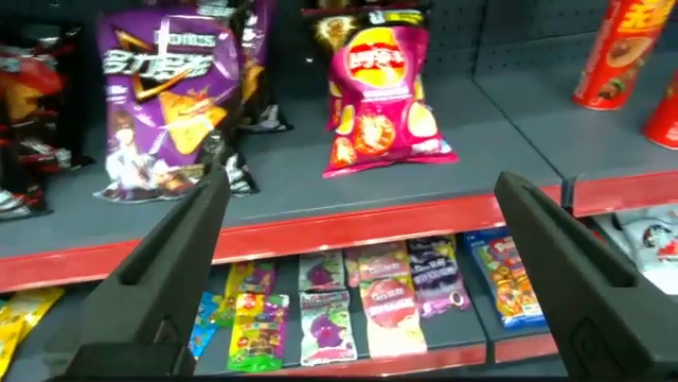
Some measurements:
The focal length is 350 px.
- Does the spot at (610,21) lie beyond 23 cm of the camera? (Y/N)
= Y.
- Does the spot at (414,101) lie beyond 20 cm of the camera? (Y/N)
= Y.
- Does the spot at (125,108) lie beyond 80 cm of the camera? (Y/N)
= N.
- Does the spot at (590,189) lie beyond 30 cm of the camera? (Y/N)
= Y.
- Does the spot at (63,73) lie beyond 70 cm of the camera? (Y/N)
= N.
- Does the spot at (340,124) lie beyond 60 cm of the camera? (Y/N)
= N.
